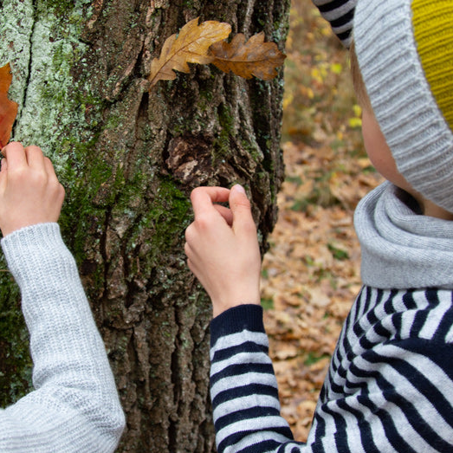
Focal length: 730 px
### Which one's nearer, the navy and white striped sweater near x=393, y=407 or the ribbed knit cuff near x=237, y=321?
The navy and white striped sweater is nearer the lens.

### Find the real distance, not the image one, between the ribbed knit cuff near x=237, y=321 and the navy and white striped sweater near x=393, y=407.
Around 19.6 cm.

